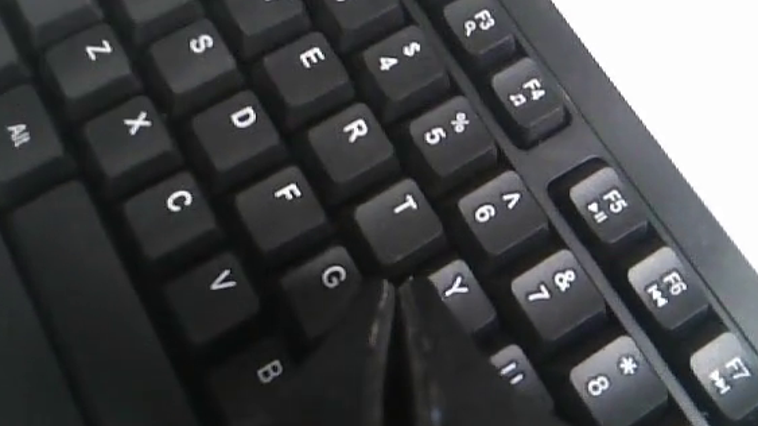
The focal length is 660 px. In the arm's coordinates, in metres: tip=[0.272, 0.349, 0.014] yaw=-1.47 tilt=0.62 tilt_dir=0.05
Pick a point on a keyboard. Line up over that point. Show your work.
Keyboard: at (248, 96)
Spot straight below the gripper: (393, 364)
Gap right in the image ≈ -0.031 m
Gap up in the image ≈ 0.053 m
Image right, in the arm's axes = (cos(yaw), sin(yaw)) = (cos(-1.47), sin(-1.47)) = (0.101, -0.995)
Image up, in the arm's axes = (-sin(yaw), cos(yaw)) = (0.995, 0.101)
Move = gap right × image right + gap up × image up = -0.031 × (0.101, -0.995) + 0.053 × (0.995, 0.101) = (0.050, 0.036) m
Goal = tip + move = (0.272, 0.349) + (0.050, 0.036) = (0.322, 0.385) m
Length of the move = √(0.050² + 0.036²) = 0.062 m
Lined up to begin with (within 0.02 m)? 0.062 ≥ 0.02, so no
